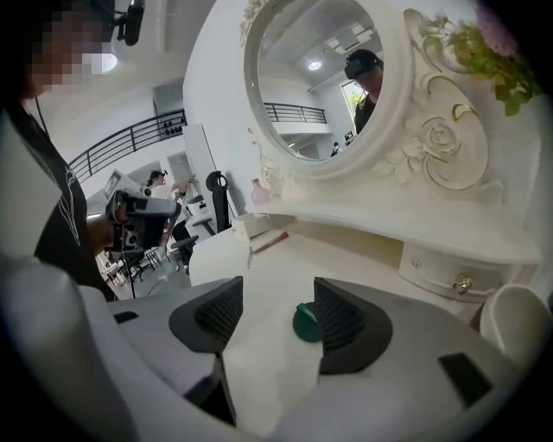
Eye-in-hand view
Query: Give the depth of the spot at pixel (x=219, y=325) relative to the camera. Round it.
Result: 6 cm
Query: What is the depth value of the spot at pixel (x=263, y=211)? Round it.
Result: 41 cm
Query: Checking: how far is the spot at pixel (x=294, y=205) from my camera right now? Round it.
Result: 35 cm
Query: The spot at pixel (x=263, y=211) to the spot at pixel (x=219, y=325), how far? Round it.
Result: 36 cm
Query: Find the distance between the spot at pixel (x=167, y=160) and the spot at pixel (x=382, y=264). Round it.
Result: 418 cm
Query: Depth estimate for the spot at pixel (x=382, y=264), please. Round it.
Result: 19 cm
